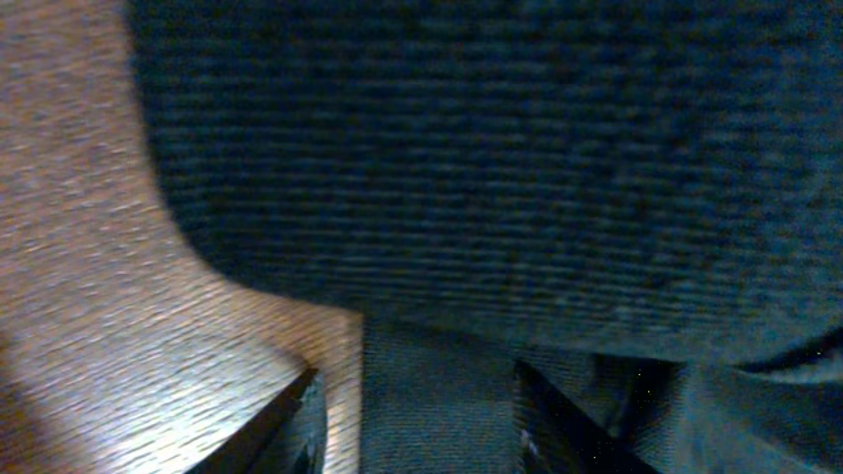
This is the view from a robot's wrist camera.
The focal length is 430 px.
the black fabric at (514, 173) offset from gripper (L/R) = 1.6 cm right
